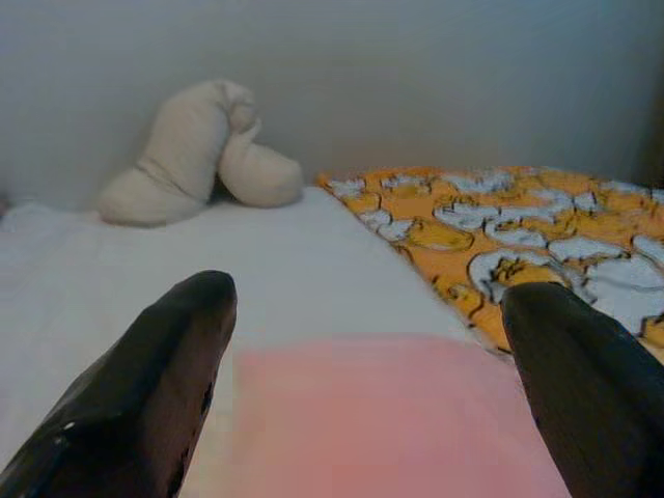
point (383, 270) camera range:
738 mm
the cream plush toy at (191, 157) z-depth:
975 mm
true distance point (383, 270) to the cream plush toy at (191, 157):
537 mm
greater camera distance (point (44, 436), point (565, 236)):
point (565, 236)
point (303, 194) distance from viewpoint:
1157 mm
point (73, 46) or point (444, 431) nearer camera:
point (444, 431)
